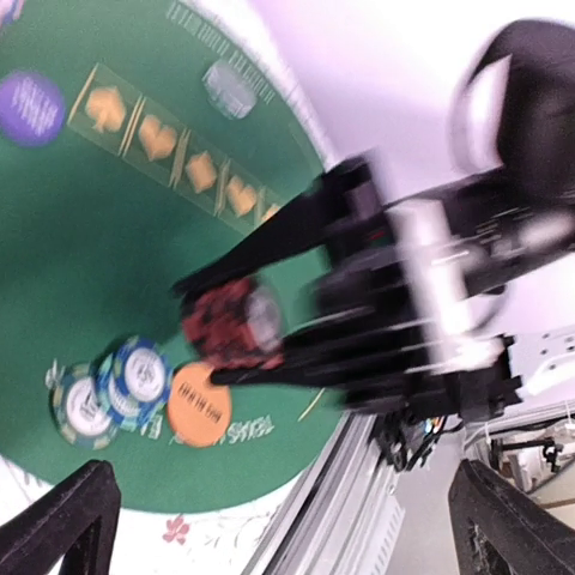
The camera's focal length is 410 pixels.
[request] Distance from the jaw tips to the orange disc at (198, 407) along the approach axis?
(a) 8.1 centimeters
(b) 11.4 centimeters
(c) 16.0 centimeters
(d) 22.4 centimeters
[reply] (b) 11.4 centimeters
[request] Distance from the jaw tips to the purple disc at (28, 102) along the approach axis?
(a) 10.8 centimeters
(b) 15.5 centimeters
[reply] (b) 15.5 centimeters
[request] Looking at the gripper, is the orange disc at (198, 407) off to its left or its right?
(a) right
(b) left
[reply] (b) left
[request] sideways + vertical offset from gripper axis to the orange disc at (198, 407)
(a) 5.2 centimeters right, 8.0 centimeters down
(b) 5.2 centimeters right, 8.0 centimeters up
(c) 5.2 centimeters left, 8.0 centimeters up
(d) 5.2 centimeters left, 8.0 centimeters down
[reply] (d) 5.2 centimeters left, 8.0 centimeters down
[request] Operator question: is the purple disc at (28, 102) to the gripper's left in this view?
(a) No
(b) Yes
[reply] (b) Yes
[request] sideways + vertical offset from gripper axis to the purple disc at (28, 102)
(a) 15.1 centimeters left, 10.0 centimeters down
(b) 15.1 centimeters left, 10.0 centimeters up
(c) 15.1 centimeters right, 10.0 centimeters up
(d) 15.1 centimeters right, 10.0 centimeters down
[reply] (b) 15.1 centimeters left, 10.0 centimeters up
